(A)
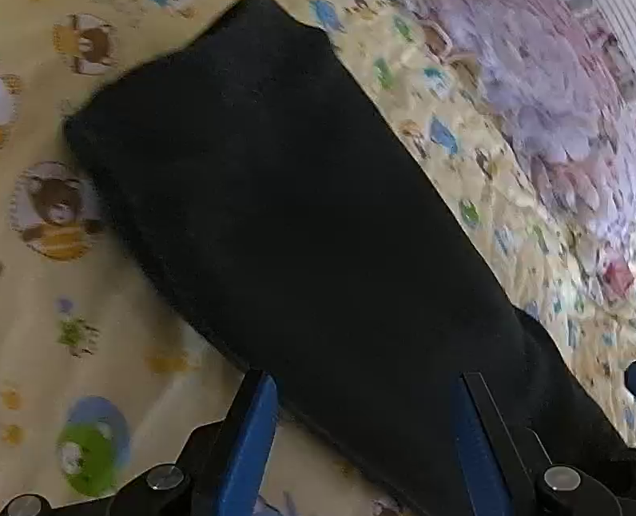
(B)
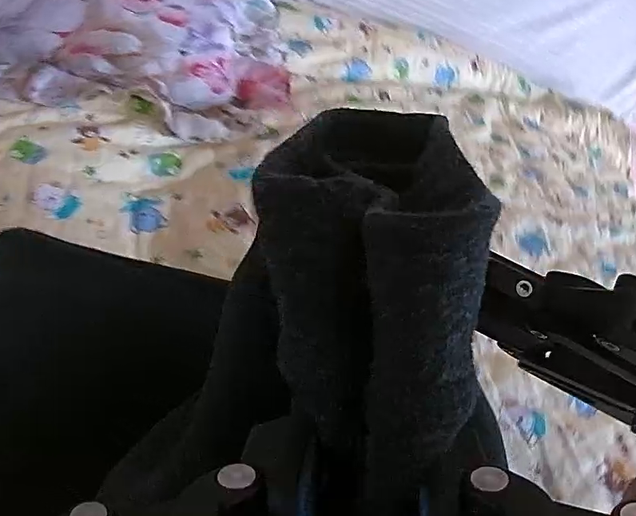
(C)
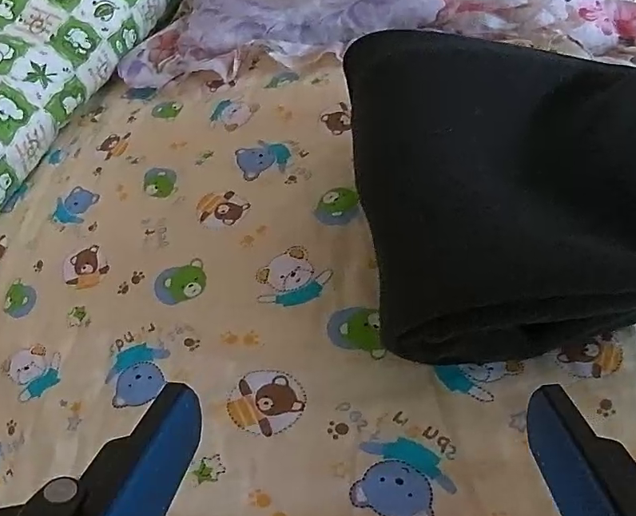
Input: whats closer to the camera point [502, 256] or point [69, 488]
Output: Point [69, 488] is closer.
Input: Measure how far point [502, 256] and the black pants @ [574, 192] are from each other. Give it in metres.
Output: Straight line: 0.044 m.
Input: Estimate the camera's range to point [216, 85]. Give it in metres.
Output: Somewhere near 0.355 m.
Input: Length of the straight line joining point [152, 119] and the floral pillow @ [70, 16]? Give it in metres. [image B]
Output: Just about 0.126 m.
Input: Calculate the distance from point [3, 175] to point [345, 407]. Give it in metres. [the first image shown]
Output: It comes to 0.136 m.
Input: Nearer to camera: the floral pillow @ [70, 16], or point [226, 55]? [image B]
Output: The floral pillow @ [70, 16] is closest.
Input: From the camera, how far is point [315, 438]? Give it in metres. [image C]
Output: Roughly 0.173 m from the viewpoint.
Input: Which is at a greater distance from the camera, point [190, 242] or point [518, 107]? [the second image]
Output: That would be point [518, 107].
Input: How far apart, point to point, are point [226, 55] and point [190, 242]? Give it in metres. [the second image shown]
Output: That's roughly 0.218 m.
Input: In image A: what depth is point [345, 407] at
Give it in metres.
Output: 0.169 m.
